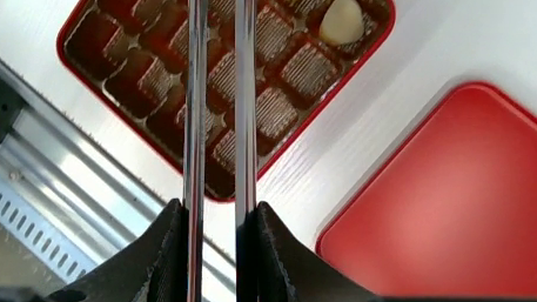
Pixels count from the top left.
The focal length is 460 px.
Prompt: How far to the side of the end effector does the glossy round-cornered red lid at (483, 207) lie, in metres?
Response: right: 0.189

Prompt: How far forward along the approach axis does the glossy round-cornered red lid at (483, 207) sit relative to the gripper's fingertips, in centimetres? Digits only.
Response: 10.4

